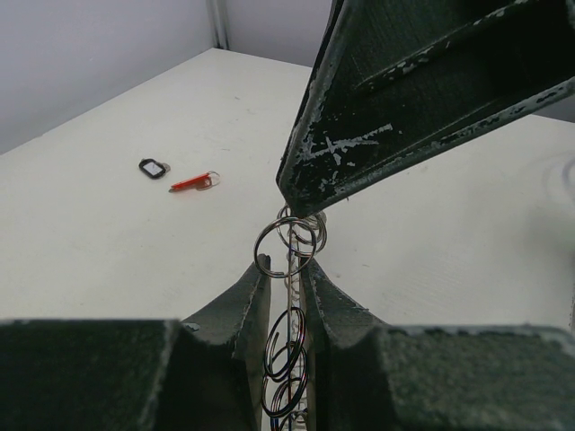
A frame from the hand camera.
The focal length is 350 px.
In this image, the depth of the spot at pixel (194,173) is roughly 45.0 centimeters.
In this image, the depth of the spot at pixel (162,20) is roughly 66.5 centimeters.
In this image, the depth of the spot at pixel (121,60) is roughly 62.4 centimeters.
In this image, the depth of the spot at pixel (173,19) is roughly 68.7 centimeters.
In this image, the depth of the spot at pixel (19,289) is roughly 33.6 centimeters.
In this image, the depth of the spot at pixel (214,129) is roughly 52.4 centimeters.
